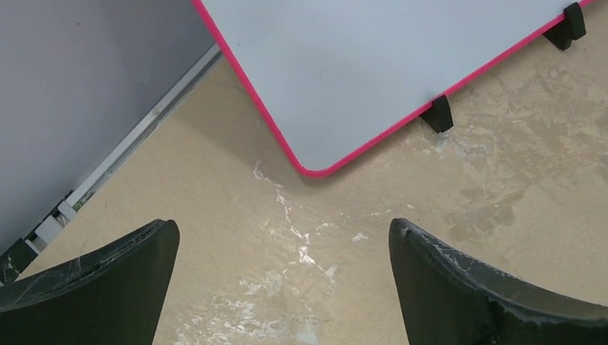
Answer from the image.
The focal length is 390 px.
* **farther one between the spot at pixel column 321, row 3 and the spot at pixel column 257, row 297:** The spot at pixel column 257, row 297
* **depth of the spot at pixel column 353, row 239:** 33.0cm
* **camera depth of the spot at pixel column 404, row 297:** 12.9cm
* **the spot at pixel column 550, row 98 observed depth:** 35.3cm
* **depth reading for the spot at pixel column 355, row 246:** 32.7cm
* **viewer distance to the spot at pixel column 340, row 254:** 32.7cm
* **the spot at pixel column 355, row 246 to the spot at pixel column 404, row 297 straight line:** 20.0cm
